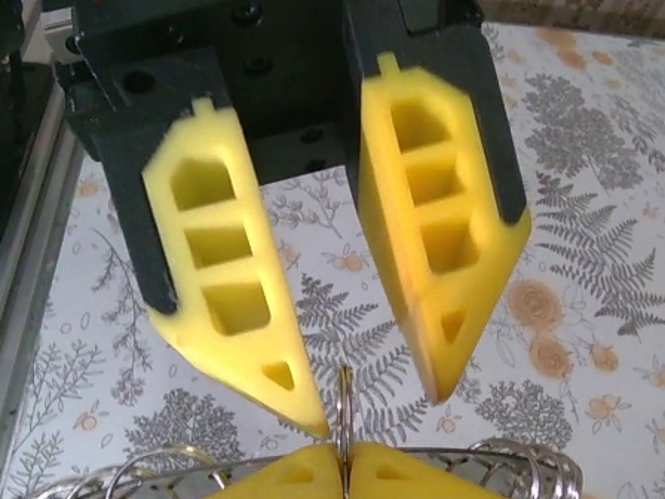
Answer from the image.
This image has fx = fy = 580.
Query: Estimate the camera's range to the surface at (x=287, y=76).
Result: roughly 5 inches
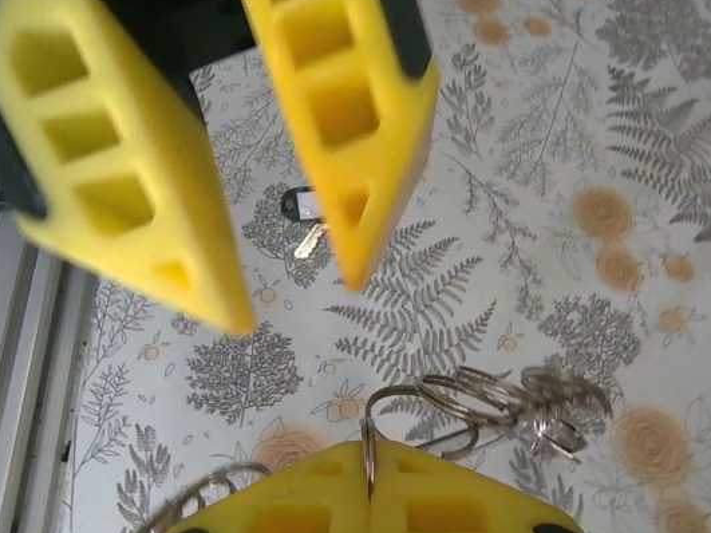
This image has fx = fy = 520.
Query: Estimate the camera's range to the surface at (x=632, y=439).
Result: roughly 11 inches
